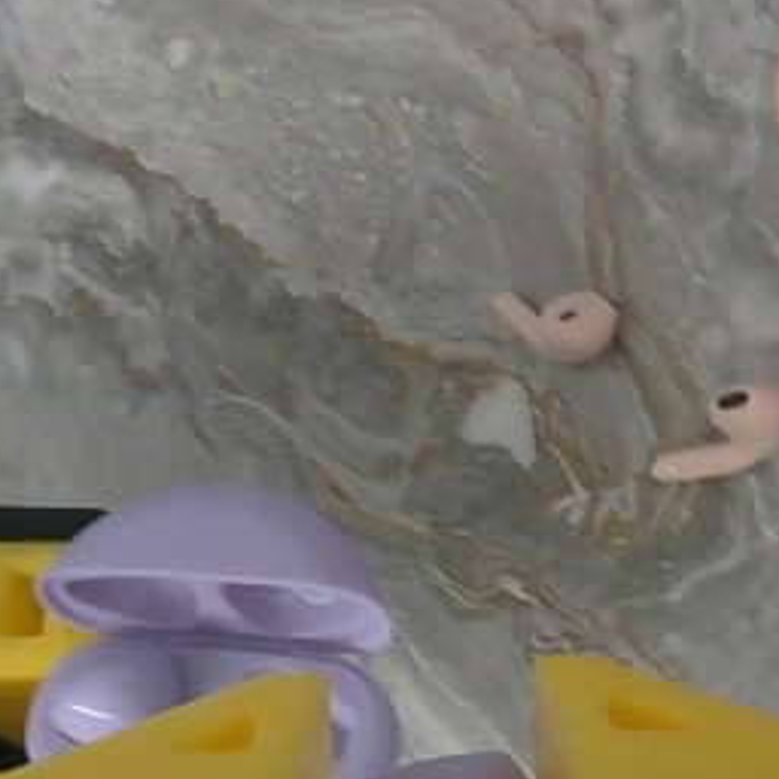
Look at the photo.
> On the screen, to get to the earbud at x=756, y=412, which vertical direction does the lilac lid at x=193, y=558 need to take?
Up.
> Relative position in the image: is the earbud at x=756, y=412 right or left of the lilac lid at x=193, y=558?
Right.
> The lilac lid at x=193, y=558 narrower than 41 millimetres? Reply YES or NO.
YES.
